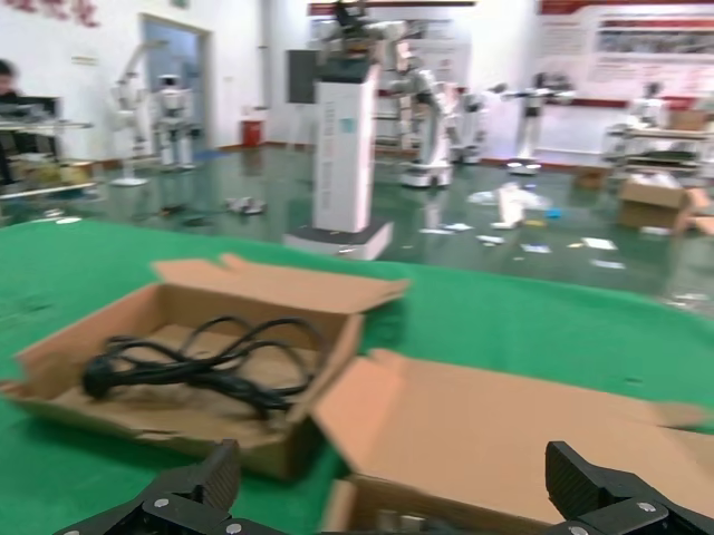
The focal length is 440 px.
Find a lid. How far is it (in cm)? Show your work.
Pixel: (343, 289)
Edges: (152, 264), (391, 300)
Size in pixels = √((391 - 152)² + (300 - 264)²) = 242 px
True size ≈ 30.8 cm
Distance = focal length · true size / size in pixels = 440 · 30.8 / 242 = 56.0 cm
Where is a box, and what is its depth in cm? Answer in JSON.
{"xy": [176, 417], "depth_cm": 37.5}
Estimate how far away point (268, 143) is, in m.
7.017
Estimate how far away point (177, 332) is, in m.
0.510
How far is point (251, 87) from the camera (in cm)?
675.4
